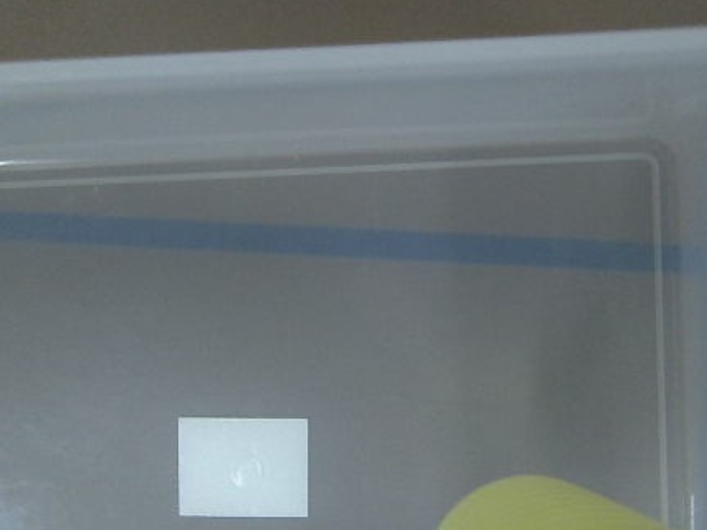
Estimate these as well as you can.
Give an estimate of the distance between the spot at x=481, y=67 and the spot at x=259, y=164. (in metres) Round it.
0.11 m
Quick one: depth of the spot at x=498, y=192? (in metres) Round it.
0.26 m
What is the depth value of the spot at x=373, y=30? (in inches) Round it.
10 in
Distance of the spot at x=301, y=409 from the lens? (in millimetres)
262 mm
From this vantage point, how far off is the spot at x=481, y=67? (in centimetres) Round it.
16 cm
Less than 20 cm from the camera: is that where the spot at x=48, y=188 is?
No
